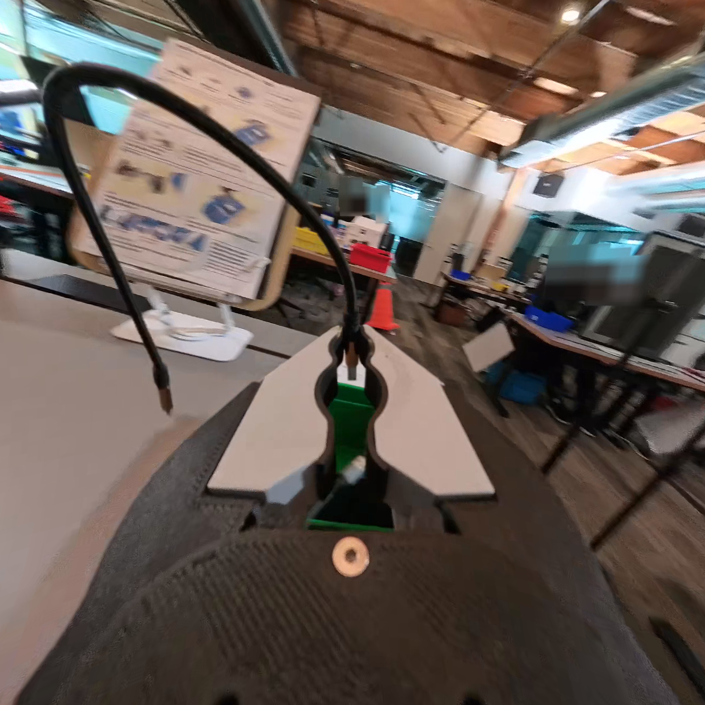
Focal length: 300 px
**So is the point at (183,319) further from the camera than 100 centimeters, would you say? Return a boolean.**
False

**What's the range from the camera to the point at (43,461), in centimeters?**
31.1 centimeters.

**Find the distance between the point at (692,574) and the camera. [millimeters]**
1406 millimeters.

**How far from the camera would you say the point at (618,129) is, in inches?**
126.0 inches.

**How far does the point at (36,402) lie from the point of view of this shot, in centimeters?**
37.4 centimeters.

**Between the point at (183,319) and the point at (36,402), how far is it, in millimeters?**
331 millimeters.

